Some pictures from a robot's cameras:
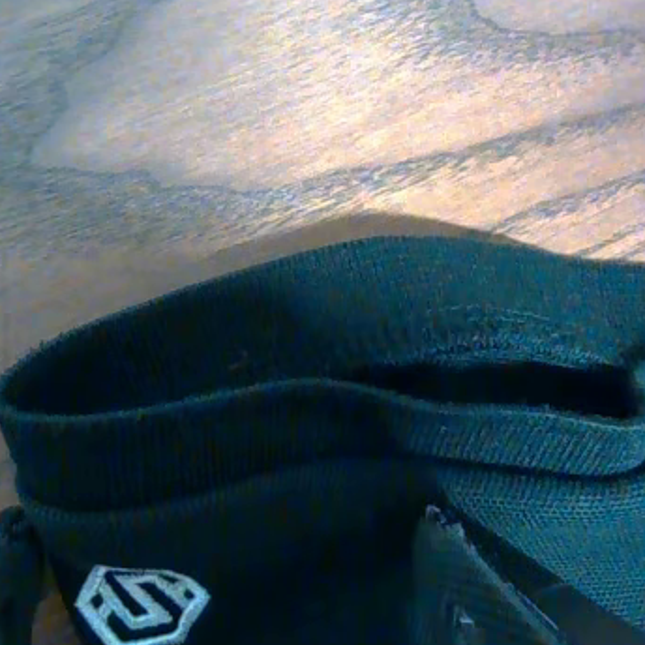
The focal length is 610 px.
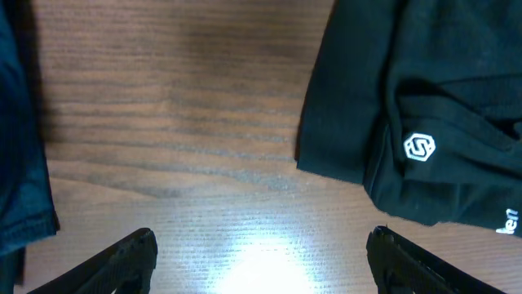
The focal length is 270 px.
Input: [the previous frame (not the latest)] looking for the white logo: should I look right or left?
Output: left
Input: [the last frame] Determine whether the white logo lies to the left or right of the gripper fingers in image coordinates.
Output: right
